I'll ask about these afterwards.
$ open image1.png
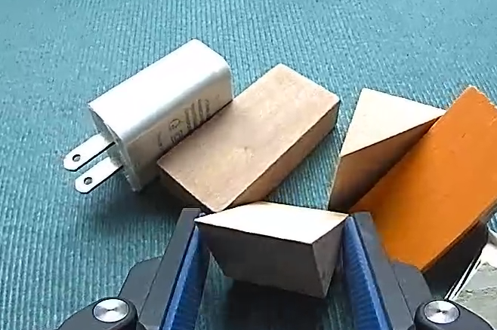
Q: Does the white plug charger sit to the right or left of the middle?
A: left
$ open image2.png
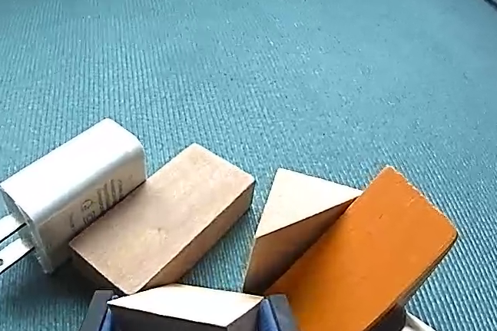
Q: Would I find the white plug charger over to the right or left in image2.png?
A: left
